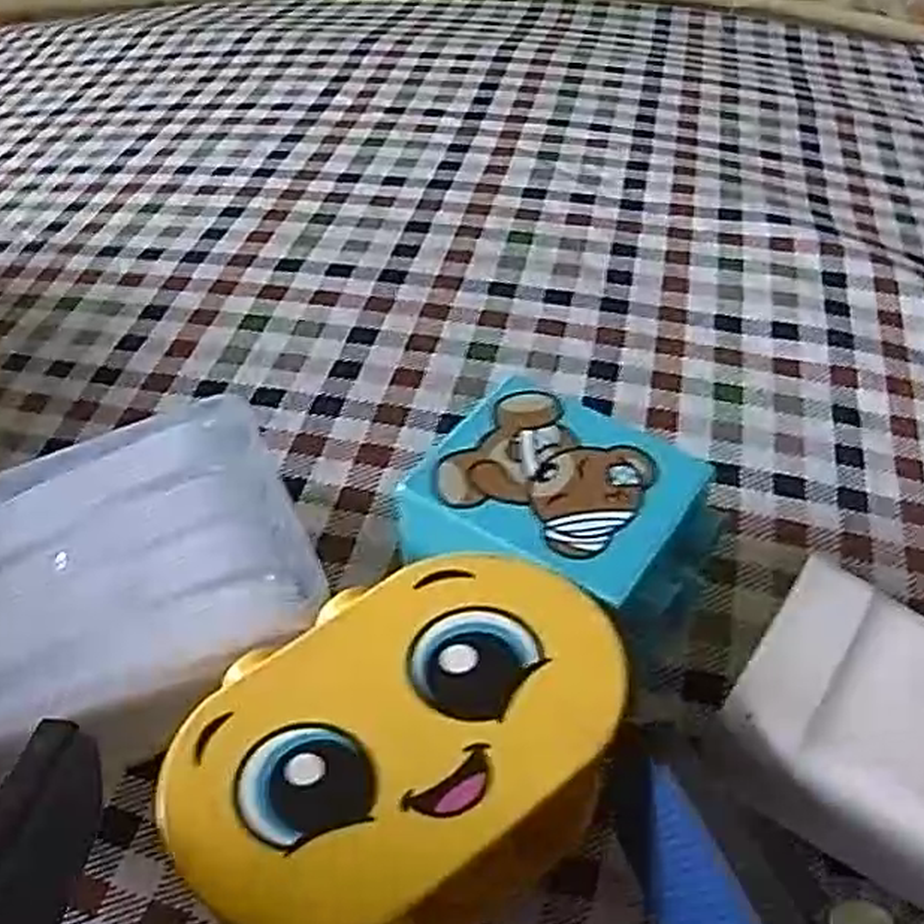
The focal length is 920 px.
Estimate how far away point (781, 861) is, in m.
0.08
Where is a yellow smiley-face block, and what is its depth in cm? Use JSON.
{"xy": [395, 782], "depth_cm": 10.2}
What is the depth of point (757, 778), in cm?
11.5
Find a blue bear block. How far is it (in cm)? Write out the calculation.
Pixel: (552, 491)
Opposite edges: (427, 451), (707, 584)
Size in pixels = √((707 − 427)² + (584 − 451)²) = 310 px
True size ≈ 4.7 cm
Depth = focal length × true size / size in pixels = 920 × 4.7 / 310 = 13.9 cm
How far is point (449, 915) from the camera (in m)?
0.10
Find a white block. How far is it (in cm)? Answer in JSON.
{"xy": [888, 721], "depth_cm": 10.9}
